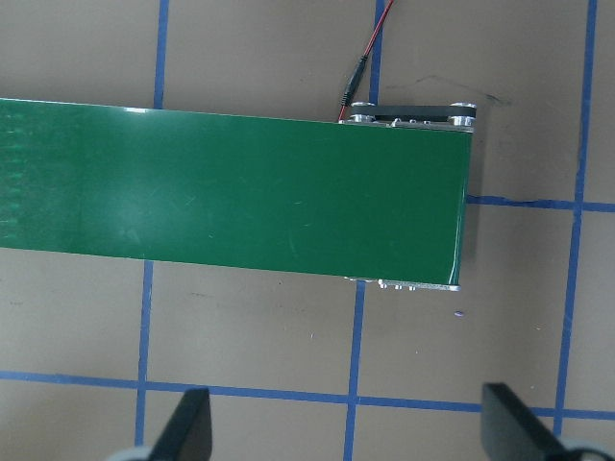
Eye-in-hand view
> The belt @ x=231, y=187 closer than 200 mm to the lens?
no
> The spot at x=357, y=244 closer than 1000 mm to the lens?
yes
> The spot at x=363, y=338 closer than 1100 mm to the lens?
yes
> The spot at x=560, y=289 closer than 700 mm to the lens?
yes
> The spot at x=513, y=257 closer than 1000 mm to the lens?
yes
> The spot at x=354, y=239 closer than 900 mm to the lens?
yes
